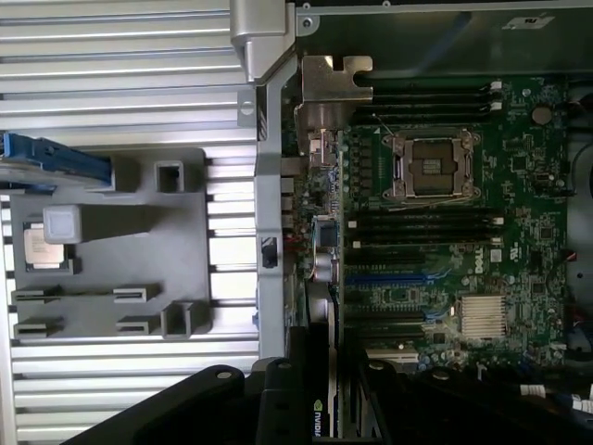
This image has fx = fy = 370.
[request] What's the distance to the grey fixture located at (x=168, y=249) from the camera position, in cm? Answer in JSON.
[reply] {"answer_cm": 40.4}
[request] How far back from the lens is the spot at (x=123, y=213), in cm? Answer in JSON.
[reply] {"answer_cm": 34.5}
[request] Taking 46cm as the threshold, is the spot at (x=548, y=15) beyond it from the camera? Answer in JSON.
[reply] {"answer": false}
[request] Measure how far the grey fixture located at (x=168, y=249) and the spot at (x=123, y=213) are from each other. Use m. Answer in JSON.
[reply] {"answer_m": 0.073}
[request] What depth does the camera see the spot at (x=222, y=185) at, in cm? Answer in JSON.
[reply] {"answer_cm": 40.3}
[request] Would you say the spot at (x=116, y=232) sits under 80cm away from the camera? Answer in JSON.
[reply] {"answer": true}
